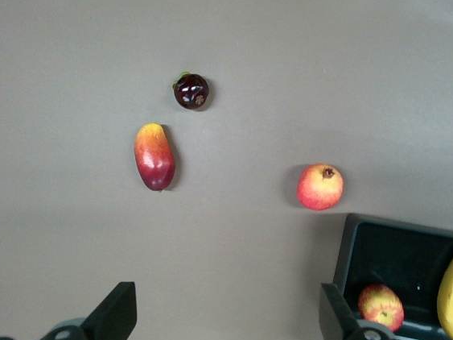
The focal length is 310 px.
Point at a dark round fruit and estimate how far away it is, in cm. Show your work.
Position in the image: (190, 89)
Endpoints: (176, 81), (205, 100)
Span in pixels = √((205 − 176)² + (100 − 81)²) = 35 px
Actual span ≈ 5.8 cm
Depth = focal length × actual span ÷ span in pixels = 310 × 5.8 ÷ 35 = 51.4 cm
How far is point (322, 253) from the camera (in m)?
0.582
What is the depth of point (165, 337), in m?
0.634
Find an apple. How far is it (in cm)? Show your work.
Position in the image: (320, 182)
Endpoints: (320, 163), (320, 209)
Span in pixels = 209 − 163 = 46 px
Actual span ≈ 7.5 cm
Depth = focal length × actual span ÷ span in pixels = 310 × 7.5 ÷ 46 = 50.5 cm
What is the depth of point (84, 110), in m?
0.602
